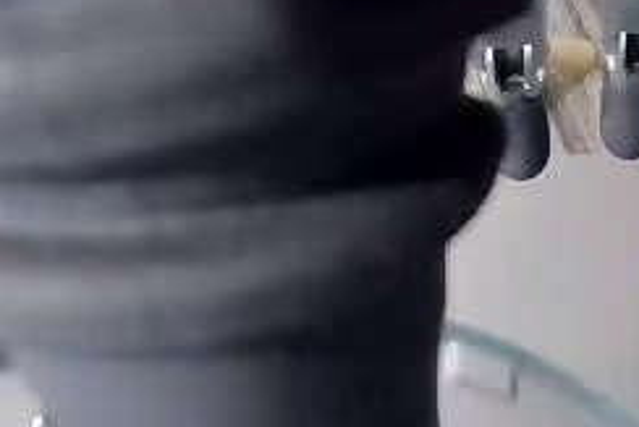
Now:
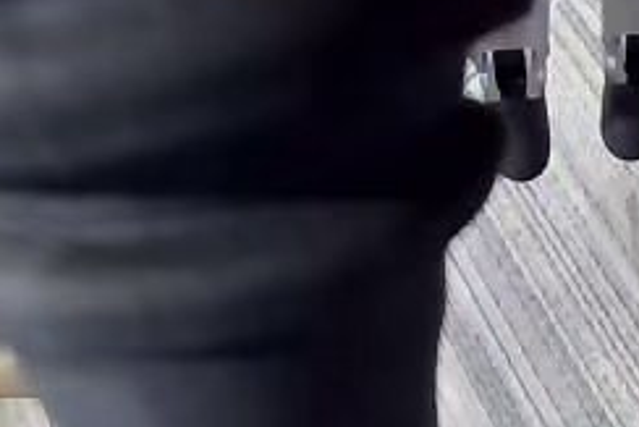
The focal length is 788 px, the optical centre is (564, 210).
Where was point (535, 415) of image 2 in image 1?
out of view
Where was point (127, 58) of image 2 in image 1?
on the gripper
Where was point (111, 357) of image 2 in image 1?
on the gripper
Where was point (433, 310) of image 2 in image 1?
on the gripper
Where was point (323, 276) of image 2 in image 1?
on the gripper
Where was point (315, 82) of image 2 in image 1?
on the gripper
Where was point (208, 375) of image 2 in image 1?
on the gripper
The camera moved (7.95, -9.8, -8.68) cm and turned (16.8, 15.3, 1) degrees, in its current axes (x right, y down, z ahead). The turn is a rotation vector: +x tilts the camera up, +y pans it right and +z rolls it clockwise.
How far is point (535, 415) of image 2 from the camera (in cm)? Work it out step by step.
Same point in image 1: out of view, so can't triangulate
Estimated depth ≈ 61.3 cm
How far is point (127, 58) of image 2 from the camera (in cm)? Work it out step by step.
Same point in image 1: it moves with the camera, so can't triangulate
Estimated depth ≈ 4.3 cm
